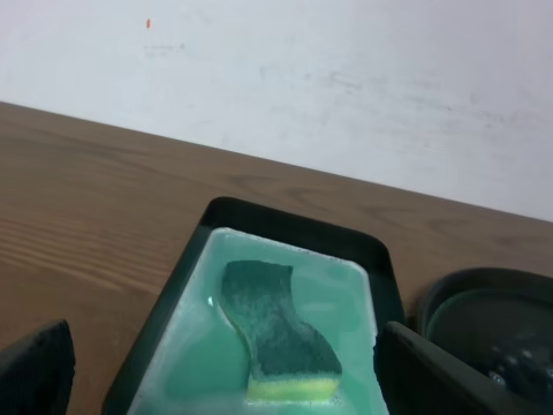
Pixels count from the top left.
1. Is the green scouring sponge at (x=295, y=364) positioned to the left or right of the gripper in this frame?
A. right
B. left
A.
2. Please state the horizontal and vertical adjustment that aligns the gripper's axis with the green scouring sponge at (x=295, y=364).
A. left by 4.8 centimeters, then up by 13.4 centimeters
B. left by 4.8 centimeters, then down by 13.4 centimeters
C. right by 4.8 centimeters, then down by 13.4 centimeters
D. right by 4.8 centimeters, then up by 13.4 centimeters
C.
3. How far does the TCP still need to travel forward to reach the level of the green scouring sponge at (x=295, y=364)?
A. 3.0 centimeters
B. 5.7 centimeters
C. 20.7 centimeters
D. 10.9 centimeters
D.
